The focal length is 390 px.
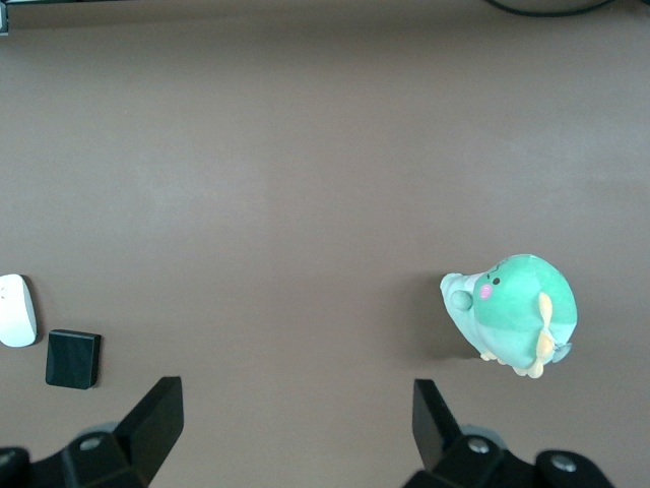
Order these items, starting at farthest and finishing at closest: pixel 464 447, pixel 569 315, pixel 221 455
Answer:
pixel 221 455 > pixel 569 315 > pixel 464 447

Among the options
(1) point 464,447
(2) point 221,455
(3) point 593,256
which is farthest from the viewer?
(2) point 221,455

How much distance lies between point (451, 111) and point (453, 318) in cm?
30.0

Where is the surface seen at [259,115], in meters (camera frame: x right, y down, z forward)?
(-0.102, -0.194, 0.586)

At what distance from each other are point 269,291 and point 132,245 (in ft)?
0.74

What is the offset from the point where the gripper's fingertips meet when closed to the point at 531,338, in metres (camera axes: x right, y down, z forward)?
(0.220, 0.035, 0.237)

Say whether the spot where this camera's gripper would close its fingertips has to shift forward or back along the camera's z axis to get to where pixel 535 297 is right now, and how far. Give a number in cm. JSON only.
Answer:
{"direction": "forward", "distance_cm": 23.8}

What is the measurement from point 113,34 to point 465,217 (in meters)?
0.60

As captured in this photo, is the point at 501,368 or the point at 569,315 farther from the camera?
the point at 501,368

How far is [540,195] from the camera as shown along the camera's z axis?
0.57 metres

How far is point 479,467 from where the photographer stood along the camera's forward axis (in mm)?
96

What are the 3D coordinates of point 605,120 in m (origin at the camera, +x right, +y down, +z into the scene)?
(0.402, -0.181, 0.563)

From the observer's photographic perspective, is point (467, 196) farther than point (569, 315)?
Yes

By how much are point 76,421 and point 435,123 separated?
72.2 centimetres

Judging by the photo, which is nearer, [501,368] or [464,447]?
[464,447]

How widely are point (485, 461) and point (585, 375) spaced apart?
0.60 meters

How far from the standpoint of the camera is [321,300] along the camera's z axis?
23.31 inches

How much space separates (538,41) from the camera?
0.56 metres

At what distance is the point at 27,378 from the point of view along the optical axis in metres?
0.62

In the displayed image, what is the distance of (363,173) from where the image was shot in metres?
0.58

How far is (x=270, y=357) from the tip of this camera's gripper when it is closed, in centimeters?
45.6

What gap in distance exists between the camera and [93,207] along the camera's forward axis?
1.982 ft

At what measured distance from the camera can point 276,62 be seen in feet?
1.91

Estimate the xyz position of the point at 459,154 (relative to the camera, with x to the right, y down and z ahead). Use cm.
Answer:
(19.3, -13.4, 57.4)

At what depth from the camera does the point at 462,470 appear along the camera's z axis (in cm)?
9.5

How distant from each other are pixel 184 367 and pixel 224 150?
13.32 inches

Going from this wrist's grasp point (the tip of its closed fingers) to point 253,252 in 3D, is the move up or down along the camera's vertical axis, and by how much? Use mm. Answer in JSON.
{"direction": "up", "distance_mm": 49}
